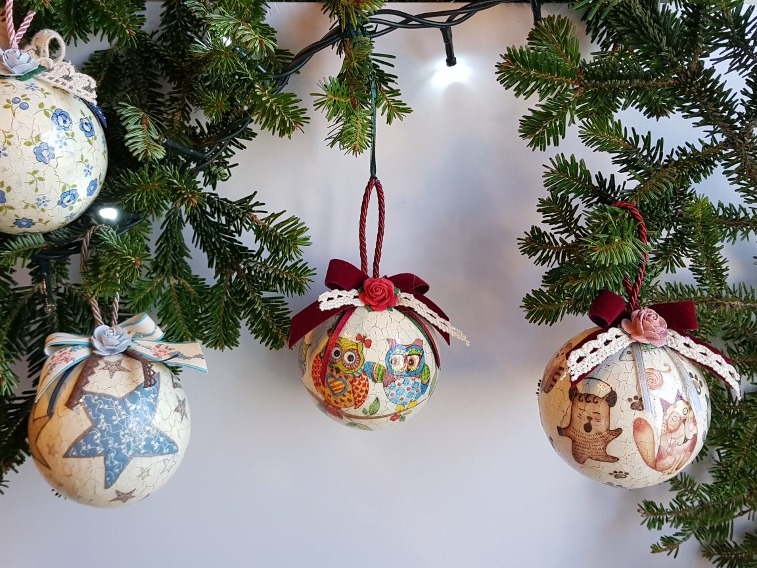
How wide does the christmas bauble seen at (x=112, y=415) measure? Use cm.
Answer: 7.3 centimetres
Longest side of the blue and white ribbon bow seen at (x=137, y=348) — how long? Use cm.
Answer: 7.3 centimetres
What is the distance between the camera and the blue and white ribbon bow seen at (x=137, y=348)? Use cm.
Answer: 37.8 centimetres
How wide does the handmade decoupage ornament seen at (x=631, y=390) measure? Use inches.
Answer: 3.1 inches
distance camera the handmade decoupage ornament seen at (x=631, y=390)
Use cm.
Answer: 36.3 centimetres
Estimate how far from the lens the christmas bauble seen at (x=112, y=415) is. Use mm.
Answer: 359 millimetres
